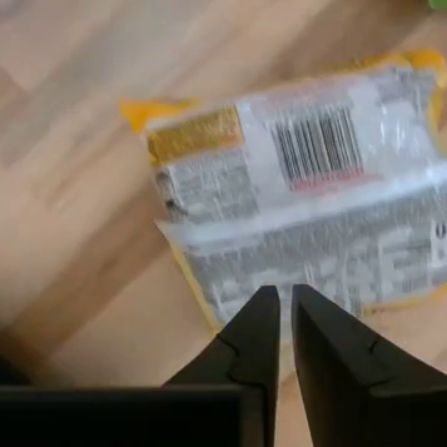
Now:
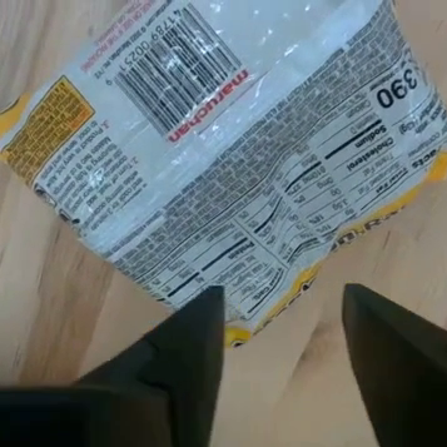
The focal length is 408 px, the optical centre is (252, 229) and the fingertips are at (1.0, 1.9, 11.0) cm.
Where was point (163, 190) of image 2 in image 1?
[268, 221]
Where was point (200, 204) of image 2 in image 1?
[289, 243]
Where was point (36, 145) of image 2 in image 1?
[184, 141]
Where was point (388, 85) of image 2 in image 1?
out of view
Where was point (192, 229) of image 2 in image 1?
[272, 259]
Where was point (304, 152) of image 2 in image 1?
[374, 240]
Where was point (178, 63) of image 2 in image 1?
[321, 142]
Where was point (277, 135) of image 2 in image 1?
[366, 222]
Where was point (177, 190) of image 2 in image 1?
[278, 226]
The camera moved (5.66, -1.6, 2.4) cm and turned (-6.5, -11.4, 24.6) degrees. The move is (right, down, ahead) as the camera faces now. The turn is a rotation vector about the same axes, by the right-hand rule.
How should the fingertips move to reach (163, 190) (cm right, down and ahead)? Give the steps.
Same point in image 1: (268, 221)
Lens distortion: small
Without the rotation = (268, 221) rotated by (6.5, 11.4, -24.6) degrees = (334, 151)
Shift in x = 334 − 163 = 171 px
Pixels from centre = 334 − 252 = 82 px
Depth = (focal length × move right − pixels from centre × move ahead) ÷ shift = (408 × 5.66 − 82 × 2.4) ÷ 171 = (2309.28 − 196.8) ÷ 171 = 2112.48 ÷ 171 = 12.4 cm
Right of the camera = (x − centre x) × depth ÷ focal length = (163 − 252) × 12.4 ÷ 408 = -2.7 cm
Down from the camera = (y − centre y) × depth ÷ focal length = (190 − 229) × 12.4 ÷ 408 = -1.2 cm
From the fingertips = (right, down, depth) − fingertips = (-2.7, -1.2, 12.4) − (1.0, 1.9, 11.0) = (-3.7, -3.1, 1.4) cm
Between the fingers? no
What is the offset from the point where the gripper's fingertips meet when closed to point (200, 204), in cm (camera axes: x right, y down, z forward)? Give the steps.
Same point in image 1: (289, 243)
Lens distortion: small
Without the rotation = (289, 243) rotated by (6.5, 11.4, -24.6) degrees = (364, 162)
Shift in x = 364 − 200 = 164 px
Pixels from centre = 364 − 252 = 112 px
Depth = (focal length × move right − pixels from centre × move ahead) ÷ shift = (408 × 5.66 − 112 × 2.4) ÷ 164 = (2309.28 − 268.8) ÷ 164 = 2040.48 ÷ 164 = 12.4 cm
Right of the camera = (x − centre x) × depth ÷ focal length = (200 − 252) × 12.4 ÷ 408 = -1.6 cm
Down from the camera = (y − centre y) × depth ÷ focal length = (204 − 229) × 12.4 ÷ 408 = -0.8 cm
From the fingertips = (right, down, depth) − fingertips = (-1.6, -0.8, 12.4) − (1.0, 1.9, 11.0) = (-2.6, -2.7, 1.4) cm
Between the fingers? no
